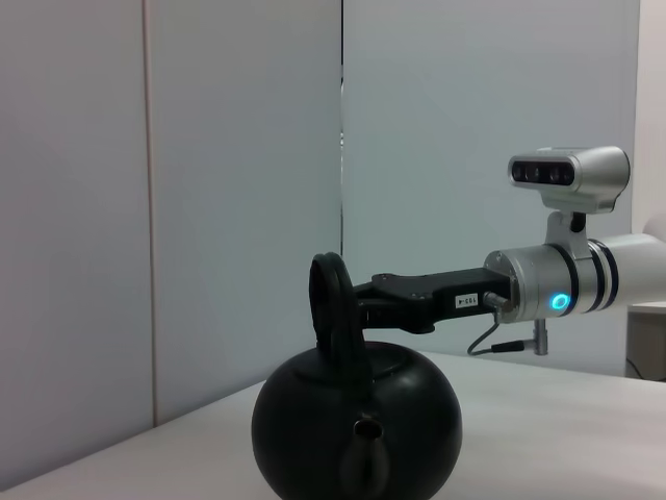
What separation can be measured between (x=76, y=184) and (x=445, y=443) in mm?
371

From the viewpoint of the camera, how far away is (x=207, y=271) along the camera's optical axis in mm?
703

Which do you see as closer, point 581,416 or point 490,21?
point 581,416

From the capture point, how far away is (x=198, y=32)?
2.208 feet

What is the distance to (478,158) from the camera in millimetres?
870

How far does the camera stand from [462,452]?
0.568 meters

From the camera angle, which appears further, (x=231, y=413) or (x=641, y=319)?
(x=641, y=319)

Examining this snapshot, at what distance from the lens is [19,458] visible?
51.6cm

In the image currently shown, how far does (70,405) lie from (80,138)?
23.2cm

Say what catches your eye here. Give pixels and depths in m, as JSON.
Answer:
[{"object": "teapot", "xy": [357, 423], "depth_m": 0.376}]

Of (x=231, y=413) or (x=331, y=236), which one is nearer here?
(x=231, y=413)

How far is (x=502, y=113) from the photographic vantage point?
33.40 inches

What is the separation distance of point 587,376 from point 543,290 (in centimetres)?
38.6

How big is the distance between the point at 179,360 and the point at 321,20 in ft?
1.680

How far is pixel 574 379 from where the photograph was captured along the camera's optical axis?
0.789 m

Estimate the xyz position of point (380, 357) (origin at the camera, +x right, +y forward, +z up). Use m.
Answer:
(0.035, 0.409, -0.068)

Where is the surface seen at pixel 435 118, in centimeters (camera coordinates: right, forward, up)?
(15.4, 89.2, 18.8)

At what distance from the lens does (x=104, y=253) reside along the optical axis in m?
0.579
